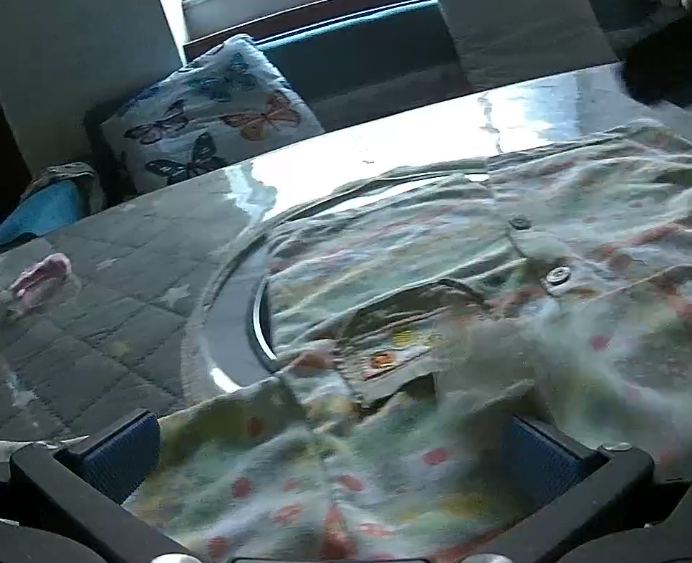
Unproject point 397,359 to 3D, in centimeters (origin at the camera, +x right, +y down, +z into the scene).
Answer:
(2.4, 3.6, 24.5)

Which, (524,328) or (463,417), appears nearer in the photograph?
(463,417)

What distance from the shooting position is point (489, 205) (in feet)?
1.165

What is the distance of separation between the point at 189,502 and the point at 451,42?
1.900 metres

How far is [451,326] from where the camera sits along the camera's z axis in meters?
0.253

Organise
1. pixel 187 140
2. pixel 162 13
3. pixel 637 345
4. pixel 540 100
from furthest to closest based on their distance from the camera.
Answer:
pixel 162 13
pixel 187 140
pixel 540 100
pixel 637 345

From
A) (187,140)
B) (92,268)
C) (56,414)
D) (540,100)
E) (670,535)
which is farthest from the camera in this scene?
(187,140)

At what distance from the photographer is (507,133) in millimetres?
469

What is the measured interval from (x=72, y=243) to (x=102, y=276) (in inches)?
5.92

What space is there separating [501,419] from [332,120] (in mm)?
1736

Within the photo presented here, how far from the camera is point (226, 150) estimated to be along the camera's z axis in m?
1.535

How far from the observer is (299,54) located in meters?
1.744

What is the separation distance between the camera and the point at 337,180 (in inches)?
18.66

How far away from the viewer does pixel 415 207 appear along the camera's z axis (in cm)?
38.4

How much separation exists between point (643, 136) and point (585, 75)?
10.32 inches

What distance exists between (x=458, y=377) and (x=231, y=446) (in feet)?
0.332

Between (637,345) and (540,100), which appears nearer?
(637,345)

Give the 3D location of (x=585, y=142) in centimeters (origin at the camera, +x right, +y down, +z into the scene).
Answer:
(19.7, -11.4, 39.6)

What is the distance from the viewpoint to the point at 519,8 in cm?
165.4

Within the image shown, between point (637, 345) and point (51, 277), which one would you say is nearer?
point (637, 345)

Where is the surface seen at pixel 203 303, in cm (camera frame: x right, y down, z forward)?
(-9.5, 1.4, 34.5)

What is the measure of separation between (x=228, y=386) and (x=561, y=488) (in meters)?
0.199

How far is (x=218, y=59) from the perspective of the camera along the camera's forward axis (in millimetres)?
1611
